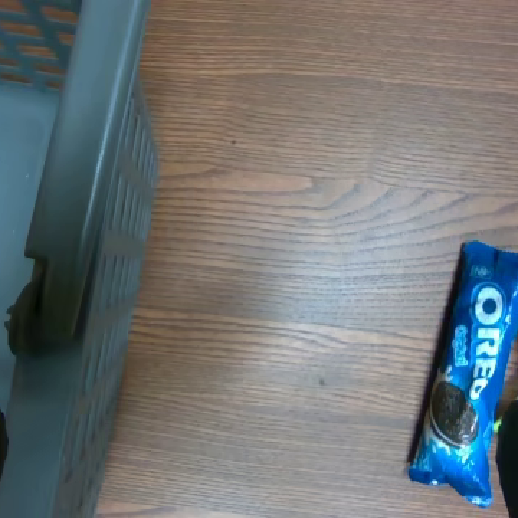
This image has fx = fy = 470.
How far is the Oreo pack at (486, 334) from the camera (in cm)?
36.7
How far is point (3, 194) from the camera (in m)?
0.368
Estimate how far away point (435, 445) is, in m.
0.365
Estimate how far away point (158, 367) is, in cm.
38.9
